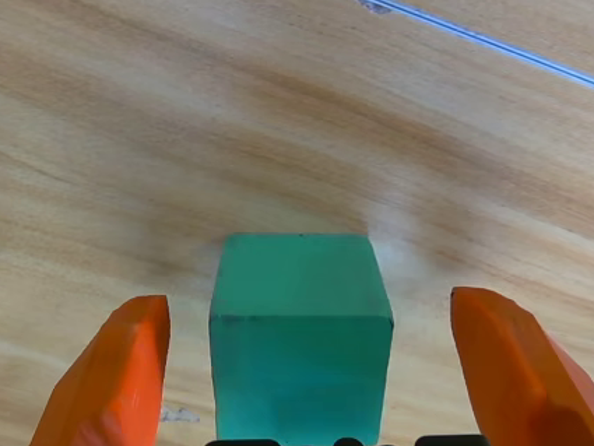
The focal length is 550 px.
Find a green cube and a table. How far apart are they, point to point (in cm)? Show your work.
Green cube: at (302, 347), depth ≈ 11.9 cm
Table: at (42, 109), depth ≈ 13.6 cm
Offset across the image ≈ 8.5 cm
Depth offset = 13.6 − 11.9 = 1.7 cm
Distance = √(offset across the image² + depth offset²) = √(8.5² + 1.7²) = 8.7 cm
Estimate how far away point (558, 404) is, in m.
0.10
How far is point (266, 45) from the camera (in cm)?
12.8
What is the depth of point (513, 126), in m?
0.14
